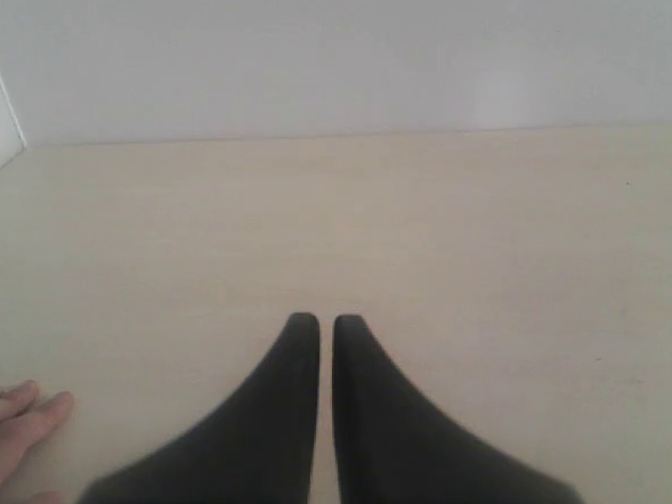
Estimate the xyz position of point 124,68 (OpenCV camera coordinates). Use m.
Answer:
(-0.238, -0.207, 0.628)

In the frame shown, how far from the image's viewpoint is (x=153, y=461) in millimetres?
62

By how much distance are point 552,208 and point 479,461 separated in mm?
488

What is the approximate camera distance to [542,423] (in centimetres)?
32.6

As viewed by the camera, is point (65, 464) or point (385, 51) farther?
point (385, 51)

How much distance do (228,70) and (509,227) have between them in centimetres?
35.6

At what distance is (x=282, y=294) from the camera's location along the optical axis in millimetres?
436

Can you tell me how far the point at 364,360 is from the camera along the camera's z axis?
9.5 centimetres

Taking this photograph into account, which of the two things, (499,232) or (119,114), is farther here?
(119,114)

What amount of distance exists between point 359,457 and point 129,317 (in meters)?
0.39

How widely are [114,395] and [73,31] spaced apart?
43.3cm

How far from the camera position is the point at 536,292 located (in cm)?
41.8

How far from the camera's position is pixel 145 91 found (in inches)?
25.36

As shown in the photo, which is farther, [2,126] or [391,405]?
[2,126]

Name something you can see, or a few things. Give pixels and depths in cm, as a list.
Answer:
- table (427, 238): 48.5 cm

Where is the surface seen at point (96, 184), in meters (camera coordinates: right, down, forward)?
(-0.262, -0.074, 0.613)

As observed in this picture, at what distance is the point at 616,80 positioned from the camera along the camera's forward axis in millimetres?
625

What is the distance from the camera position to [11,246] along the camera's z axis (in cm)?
51.8
